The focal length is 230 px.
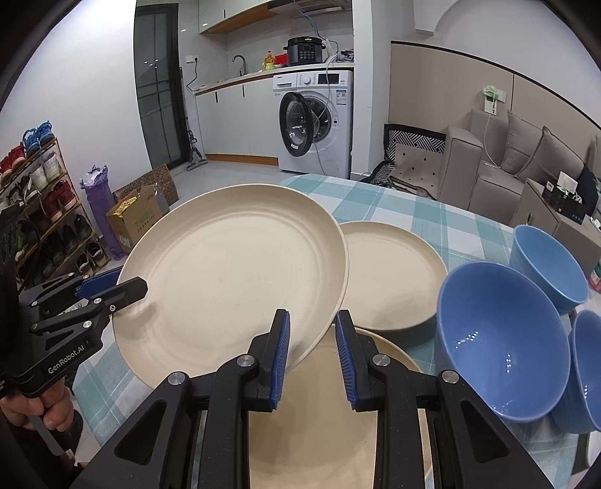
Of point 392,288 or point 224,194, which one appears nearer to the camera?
point 224,194

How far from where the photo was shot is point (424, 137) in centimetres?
156.2

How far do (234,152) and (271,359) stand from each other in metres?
2.494

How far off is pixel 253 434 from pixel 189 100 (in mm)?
2845

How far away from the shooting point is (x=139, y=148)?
1168 mm

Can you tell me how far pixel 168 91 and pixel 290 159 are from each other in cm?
166.2

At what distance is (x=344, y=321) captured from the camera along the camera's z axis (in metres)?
0.109

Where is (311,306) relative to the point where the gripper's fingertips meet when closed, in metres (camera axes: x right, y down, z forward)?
(-0.001, -0.005, 0.024)

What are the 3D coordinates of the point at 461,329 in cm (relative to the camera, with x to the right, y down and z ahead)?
(15.8, 7.3, 19.6)

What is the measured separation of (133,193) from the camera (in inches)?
42.30

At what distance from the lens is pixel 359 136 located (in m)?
1.404

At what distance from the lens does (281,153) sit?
173.3 cm

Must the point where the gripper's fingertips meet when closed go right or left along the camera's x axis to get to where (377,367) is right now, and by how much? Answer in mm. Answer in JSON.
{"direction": "right", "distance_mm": 23}

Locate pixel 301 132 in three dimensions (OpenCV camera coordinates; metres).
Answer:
(-0.067, -0.922, 1.485)

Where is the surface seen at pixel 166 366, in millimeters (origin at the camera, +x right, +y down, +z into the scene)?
(-99, 73, 124)

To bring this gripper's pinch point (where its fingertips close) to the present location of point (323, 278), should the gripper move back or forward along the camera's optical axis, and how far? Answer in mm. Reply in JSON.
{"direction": "forward", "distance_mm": 33}

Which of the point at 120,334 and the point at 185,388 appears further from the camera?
the point at 120,334

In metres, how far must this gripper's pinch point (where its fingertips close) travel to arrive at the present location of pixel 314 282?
0.041

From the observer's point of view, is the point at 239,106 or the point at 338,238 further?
the point at 239,106

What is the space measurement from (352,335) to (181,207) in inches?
8.07

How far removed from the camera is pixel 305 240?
0.617 ft

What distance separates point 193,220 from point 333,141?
4.996ft

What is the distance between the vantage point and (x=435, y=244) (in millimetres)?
357

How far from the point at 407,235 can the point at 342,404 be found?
0.262 metres

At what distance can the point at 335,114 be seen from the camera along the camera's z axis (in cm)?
133.7

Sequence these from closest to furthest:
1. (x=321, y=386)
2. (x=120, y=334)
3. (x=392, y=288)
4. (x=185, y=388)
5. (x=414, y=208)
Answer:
(x=185, y=388) < (x=120, y=334) < (x=321, y=386) < (x=392, y=288) < (x=414, y=208)

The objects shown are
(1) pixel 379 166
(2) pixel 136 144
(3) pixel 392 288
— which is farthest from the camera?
(1) pixel 379 166
